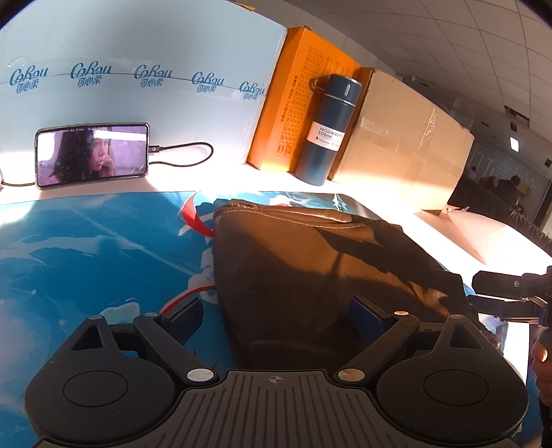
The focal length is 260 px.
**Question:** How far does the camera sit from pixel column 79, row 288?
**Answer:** 13.8 cm

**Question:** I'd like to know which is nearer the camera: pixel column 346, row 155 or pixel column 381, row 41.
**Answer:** pixel column 346, row 155

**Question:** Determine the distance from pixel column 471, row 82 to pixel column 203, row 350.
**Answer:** 521.8 cm

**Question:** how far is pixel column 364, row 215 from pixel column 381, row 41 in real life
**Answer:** 484.3 cm

